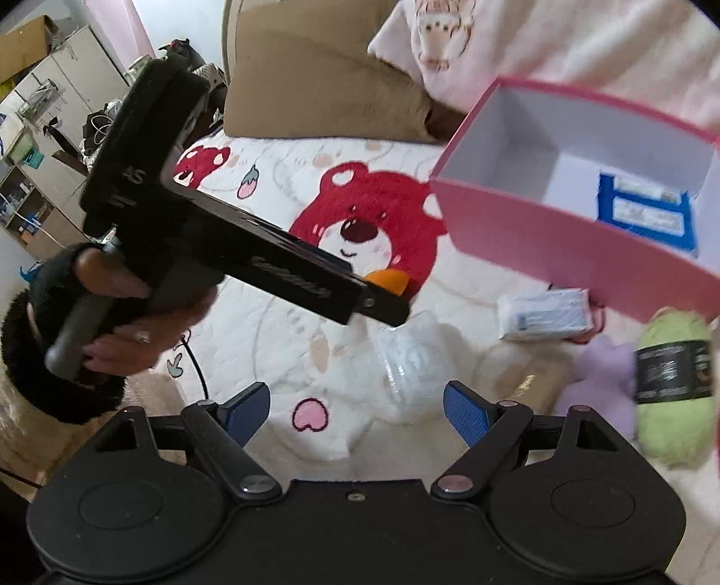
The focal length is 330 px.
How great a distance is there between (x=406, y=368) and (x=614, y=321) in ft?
0.702

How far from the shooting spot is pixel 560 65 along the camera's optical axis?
0.844 ft

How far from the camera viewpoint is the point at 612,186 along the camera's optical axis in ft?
0.915

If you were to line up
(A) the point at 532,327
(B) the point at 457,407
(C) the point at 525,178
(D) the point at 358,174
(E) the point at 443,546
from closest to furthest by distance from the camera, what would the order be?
(E) the point at 443,546 → (B) the point at 457,407 → (A) the point at 532,327 → (C) the point at 525,178 → (D) the point at 358,174

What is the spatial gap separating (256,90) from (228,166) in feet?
0.587

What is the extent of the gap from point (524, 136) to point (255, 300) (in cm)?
40.7

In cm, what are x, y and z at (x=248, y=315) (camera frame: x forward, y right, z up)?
(40.4, -12.9, -0.6)

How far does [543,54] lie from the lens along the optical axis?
26.1cm

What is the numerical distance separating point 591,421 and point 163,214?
0.175 m

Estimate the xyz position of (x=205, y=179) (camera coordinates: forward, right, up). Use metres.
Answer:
(0.661, -0.328, 0.291)

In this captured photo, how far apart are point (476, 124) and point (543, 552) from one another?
37.8cm

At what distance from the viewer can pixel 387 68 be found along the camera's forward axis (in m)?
0.403

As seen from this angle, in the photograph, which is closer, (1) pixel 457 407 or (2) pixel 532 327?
(1) pixel 457 407

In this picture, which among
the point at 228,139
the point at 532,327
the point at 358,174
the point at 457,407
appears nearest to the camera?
the point at 457,407

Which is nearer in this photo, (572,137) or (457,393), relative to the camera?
(457,393)

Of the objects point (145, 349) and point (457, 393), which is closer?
point (457, 393)

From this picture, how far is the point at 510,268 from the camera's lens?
309 millimetres

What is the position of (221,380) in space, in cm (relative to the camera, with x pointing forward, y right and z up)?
(36.5, -15.2, -8.1)

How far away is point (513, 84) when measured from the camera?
30.1 centimetres

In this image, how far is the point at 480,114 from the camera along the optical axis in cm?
30.8

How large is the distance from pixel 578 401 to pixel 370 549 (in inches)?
10.05

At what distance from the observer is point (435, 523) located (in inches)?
1.87

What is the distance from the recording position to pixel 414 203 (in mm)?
395
